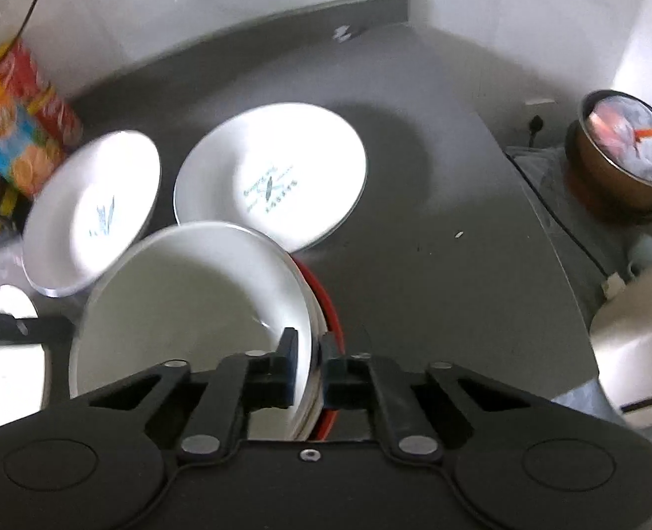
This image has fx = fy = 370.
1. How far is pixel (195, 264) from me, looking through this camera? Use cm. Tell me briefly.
Pixel (195, 264) sits about 20.1 centimetres away.
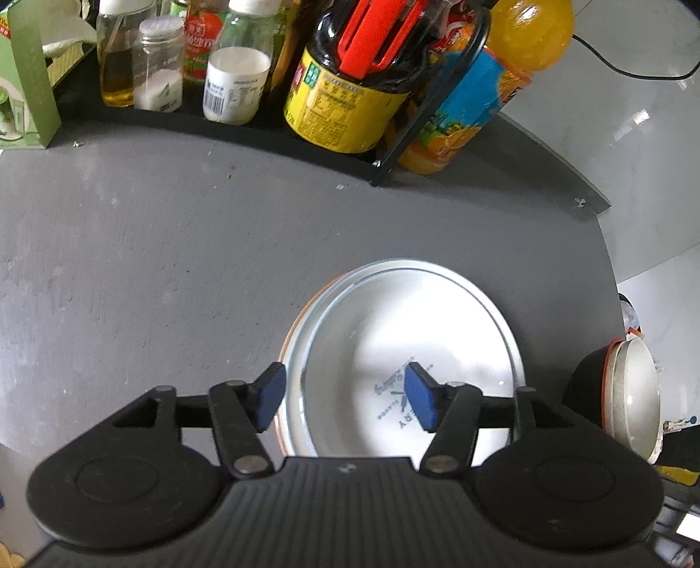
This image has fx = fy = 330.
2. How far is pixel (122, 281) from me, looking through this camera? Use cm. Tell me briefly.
Pixel (122, 281) sits about 20.1 centimetres away.
